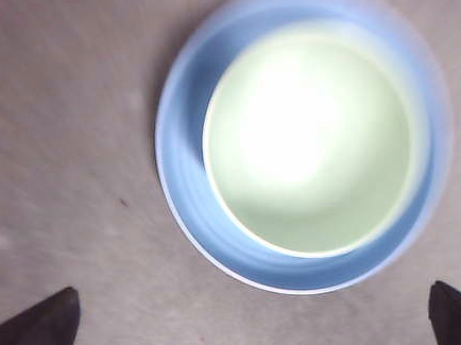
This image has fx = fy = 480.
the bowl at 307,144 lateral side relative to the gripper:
right
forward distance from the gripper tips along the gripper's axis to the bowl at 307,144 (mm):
226
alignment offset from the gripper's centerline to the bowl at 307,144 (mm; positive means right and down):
[35, 24]
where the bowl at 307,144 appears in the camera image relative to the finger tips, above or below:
above
